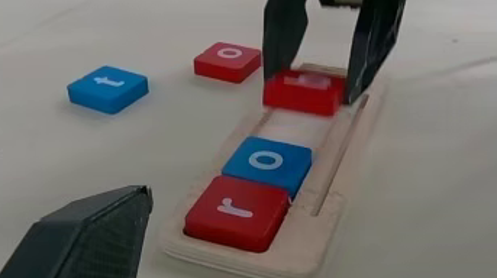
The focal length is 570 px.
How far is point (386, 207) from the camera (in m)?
0.250
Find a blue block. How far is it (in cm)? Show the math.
Pixel: (109, 90)
Edge pixels: (78, 81), (138, 98)
Apparent size = √((138 − 78)² + (98 − 81)²) = 62 px
Real size ≈ 3.5 cm
Distance from the camera = focal length × real size ÷ apparent size = 570 × 3.5 ÷ 62 = 32.2 cm
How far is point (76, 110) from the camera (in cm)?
30.9
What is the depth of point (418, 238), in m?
0.234
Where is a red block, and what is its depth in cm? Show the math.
Pixel: (238, 213)
Edge pixels: (196, 203), (279, 223)
Apparent size = √((279 − 196)² + (223 − 203)²) = 85 px
Real size ≈ 3.4 cm
Distance from the camera = focal length × real size ÷ apparent size = 570 × 3.4 ÷ 85 = 22.8 cm
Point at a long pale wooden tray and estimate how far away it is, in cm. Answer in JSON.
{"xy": [293, 258], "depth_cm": 21.2}
